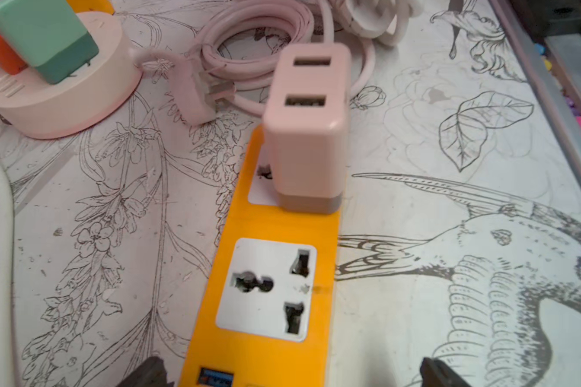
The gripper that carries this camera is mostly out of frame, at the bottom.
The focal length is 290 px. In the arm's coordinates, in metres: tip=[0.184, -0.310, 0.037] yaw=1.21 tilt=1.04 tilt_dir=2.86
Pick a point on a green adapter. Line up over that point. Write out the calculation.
Green adapter: pixel (34, 23)
Spot straight below the gripper: (303, 378)
Error right in the image ≈ -0.150 m
Error up in the image ≈ 0.170 m
Image right, in the arm's axes = (cos(yaw), sin(yaw)) = (cos(1.21), sin(1.21)) = (0.353, 0.936)
Image up, in the arm's axes = (-sin(yaw), cos(yaw)) = (-0.936, 0.353)
Move = error right · image right + error up · image up = -0.150 · (0.353, 0.936) + 0.170 · (-0.936, 0.353) = (-0.212, -0.080) m
Goal = tip + move = (0.184, -0.310) + (-0.212, -0.080) = (-0.028, -0.390) m
Distance to move = √((-0.212)² + (-0.080)²) = 0.227 m
Lined up before the move (within 0.02 m)? 0.227 ≥ 0.02, so no
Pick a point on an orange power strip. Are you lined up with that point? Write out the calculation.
Orange power strip: pixel (254, 359)
Spot straight below the gripper: (303, 378)
Error right in the image ≈ -0.020 m
Error up in the image ≈ 0.007 m
Image right, in the arm's axes = (cos(yaw), sin(yaw)) = (cos(1.21), sin(1.21)) = (0.353, 0.936)
Image up, in the arm's axes = (-sin(yaw), cos(yaw)) = (-0.936, 0.353)
Move = error right · image right + error up · image up = -0.020 · (0.353, 0.936) + 0.007 · (-0.936, 0.353) = (-0.014, -0.016) m
Goal = tip + move = (0.184, -0.310) + (-0.014, -0.016) = (0.170, -0.326) m
Distance to move = √((-0.014)² + (-0.016)²) = 0.021 m
Lined up (within 0.02 m)? 0.021 ≥ 0.02, so no
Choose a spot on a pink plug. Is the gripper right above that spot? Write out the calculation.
Pink plug: pixel (305, 135)
Spot straight below the gripper: (303, 378)
Error right in the image ≈ 0.007 m
Error up in the image ≈ 0.071 m
Image right, in the arm's axes = (cos(yaw), sin(yaw)) = (cos(1.21), sin(1.21)) = (0.353, 0.936)
Image up, in the arm's axes = (-sin(yaw), cos(yaw)) = (-0.936, 0.353)
Move = error right · image right + error up · image up = 0.007 · (0.353, 0.936) + 0.071 · (-0.936, 0.353) = (-0.064, 0.032) m
Goal = tip + move = (0.184, -0.310) + (-0.064, 0.032) = (0.120, -0.278) m
Distance to move = √((-0.064)² + 0.032²) = 0.072 m
Lined up (within 0.02 m)? 0.072 ≥ 0.02, so no
